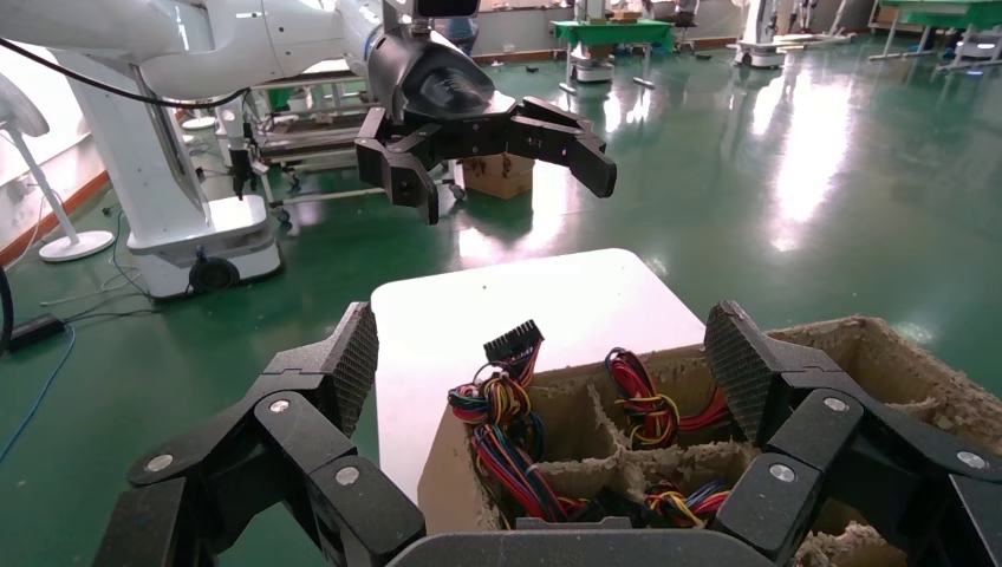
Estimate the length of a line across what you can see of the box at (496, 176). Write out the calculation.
True span ≈ 42.2 cm
Edge pixels: (463, 176), (532, 176)
Span in the image = 532 - 463 = 69 px
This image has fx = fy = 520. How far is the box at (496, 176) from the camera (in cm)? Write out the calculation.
Depth = focal length × true span / span in the image = 520 × 42.2 / 69 = 318.0 cm
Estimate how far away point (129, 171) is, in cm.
189.8
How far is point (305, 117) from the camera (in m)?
3.286
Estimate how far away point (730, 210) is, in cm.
294.3
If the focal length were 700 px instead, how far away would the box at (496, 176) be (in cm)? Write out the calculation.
Depth = focal length × true span / span in the image = 700 × 42.2 / 69 = 428.1 cm
